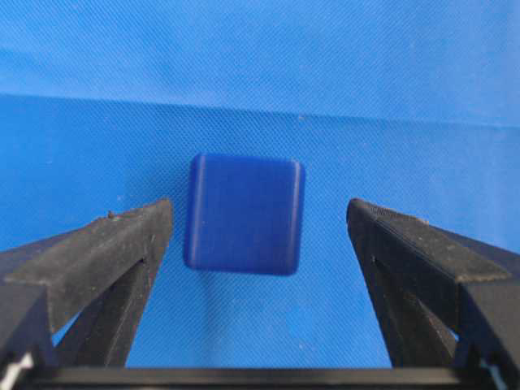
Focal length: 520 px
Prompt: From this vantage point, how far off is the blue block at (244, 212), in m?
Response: about 0.182 m

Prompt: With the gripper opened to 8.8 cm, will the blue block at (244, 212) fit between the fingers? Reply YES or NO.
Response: YES

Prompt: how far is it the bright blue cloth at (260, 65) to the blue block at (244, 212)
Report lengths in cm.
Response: about 7.7 cm

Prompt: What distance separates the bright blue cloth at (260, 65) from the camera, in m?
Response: about 0.227 m

